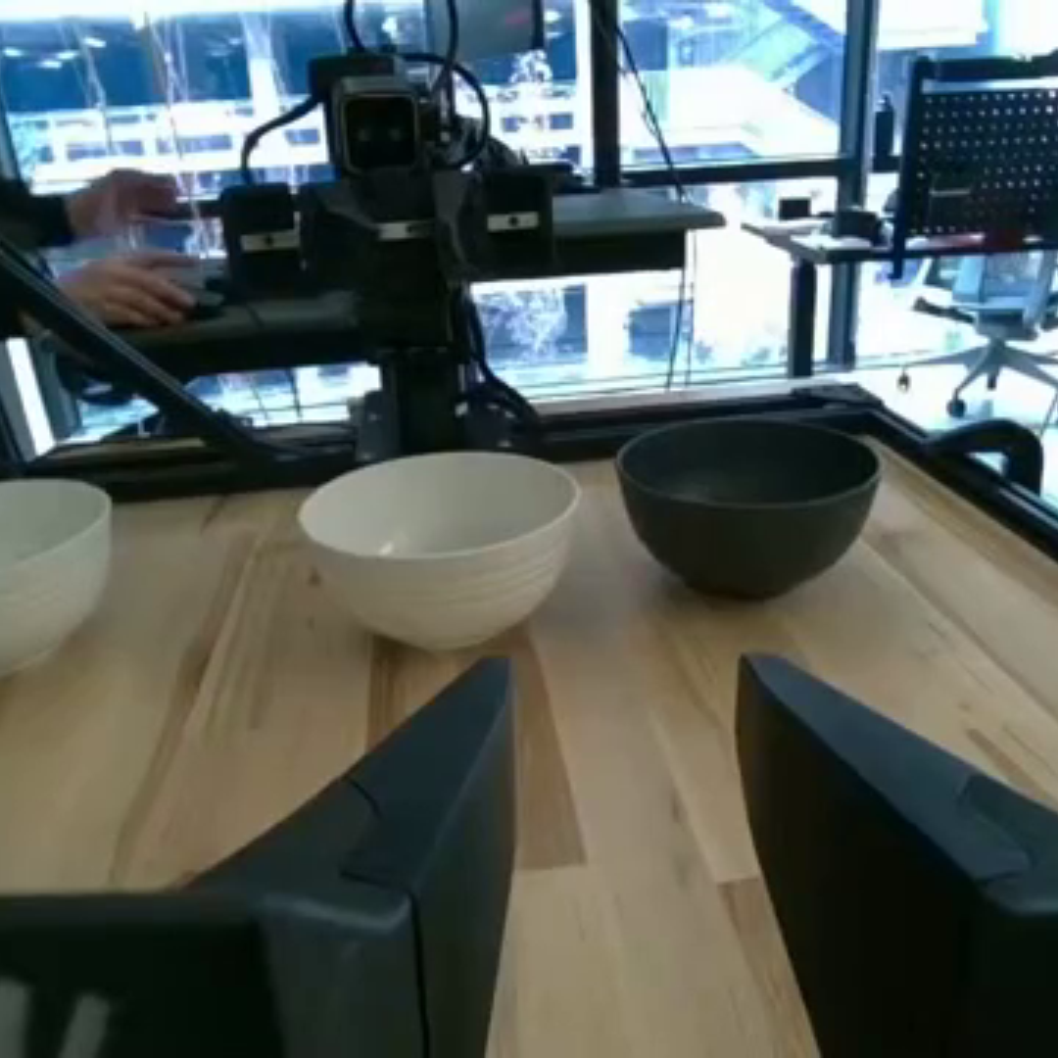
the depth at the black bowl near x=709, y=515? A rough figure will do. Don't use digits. Fifty centimetres
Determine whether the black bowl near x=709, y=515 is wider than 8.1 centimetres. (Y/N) Y
